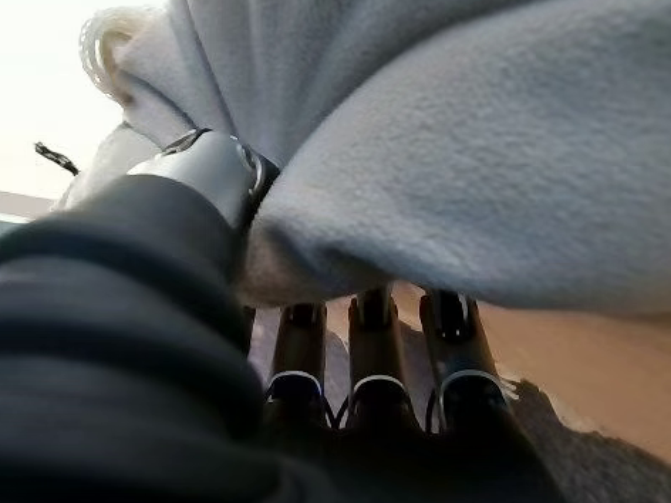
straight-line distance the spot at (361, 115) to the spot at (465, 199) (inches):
1
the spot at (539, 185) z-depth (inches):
3
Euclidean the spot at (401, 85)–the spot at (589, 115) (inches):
1
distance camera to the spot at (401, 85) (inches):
3
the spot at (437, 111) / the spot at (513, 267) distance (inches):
1
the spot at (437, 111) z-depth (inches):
3
